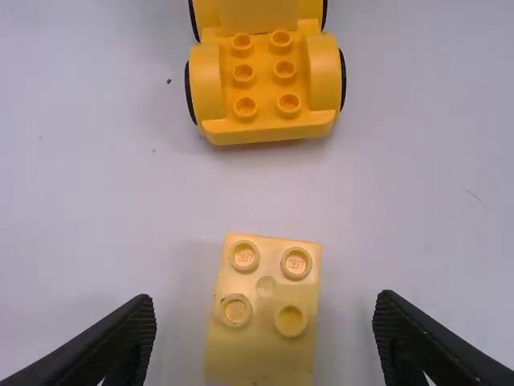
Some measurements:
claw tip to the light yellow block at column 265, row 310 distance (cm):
0.3
